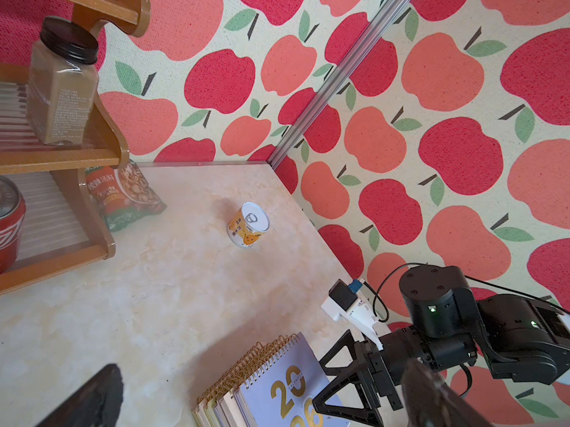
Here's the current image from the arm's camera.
**gripper aperture needed for the small yellow can near (247, 224)?**
3.6 inches wide.

**How far back from the lens is the small yellow can near (247, 224)?**
22.2 inches, roughly.

